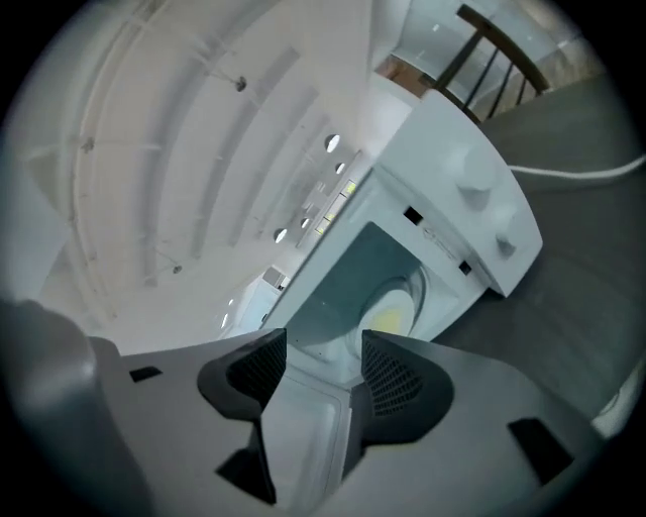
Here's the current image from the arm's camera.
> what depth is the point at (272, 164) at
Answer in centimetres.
406.1 centimetres
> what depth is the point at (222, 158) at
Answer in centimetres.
260.7 centimetres
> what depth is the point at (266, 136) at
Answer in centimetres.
314.0 centimetres
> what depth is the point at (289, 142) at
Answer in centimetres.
381.1 centimetres
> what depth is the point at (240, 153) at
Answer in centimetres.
286.9 centimetres
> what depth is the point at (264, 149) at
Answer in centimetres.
344.5 centimetres
